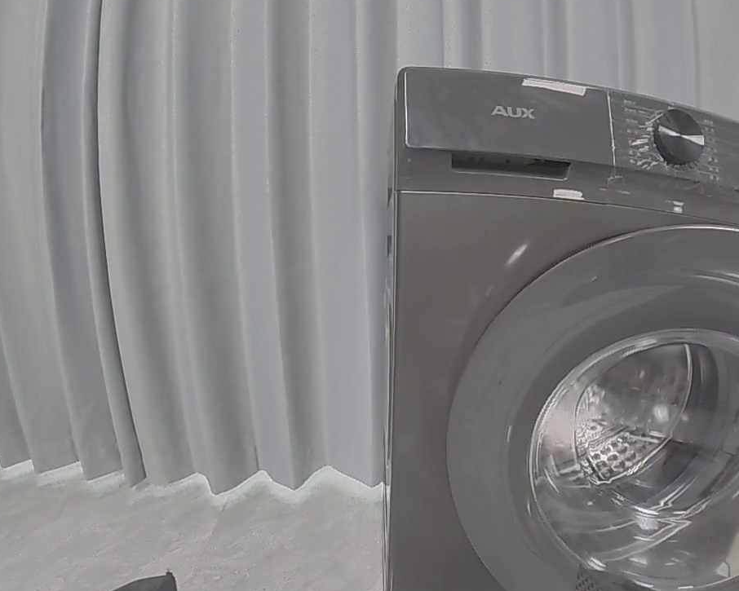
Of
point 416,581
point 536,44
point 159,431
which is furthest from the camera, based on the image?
point 159,431

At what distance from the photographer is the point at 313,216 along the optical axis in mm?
940

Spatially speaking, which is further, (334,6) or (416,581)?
(334,6)

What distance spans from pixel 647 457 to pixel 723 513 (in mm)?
161

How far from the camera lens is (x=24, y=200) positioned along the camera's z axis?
34.68 inches

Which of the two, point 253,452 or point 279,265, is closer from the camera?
point 279,265

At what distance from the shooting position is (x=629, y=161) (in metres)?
0.388

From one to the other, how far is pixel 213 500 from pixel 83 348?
51.5cm

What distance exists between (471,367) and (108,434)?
104.1 centimetres

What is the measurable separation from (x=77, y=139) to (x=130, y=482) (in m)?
0.868

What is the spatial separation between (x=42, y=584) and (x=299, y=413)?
71.4 cm

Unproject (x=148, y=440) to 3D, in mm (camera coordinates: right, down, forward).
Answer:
(-574, 359, 972)

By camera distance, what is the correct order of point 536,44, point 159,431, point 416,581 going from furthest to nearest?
point 159,431 > point 536,44 > point 416,581

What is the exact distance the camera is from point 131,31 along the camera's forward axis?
32.35 inches

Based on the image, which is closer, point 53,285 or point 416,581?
point 416,581

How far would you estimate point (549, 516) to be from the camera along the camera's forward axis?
46.0cm

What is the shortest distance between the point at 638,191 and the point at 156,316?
3.203 feet

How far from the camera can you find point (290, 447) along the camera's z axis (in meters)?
0.994

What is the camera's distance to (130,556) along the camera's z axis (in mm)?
745

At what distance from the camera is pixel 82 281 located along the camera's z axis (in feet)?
3.024

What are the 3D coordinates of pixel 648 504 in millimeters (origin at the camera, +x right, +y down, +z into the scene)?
(385, 272, 468)

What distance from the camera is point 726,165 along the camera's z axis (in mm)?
387

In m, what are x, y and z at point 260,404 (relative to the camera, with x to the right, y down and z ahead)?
(-0.271, 0.267, 1.008)
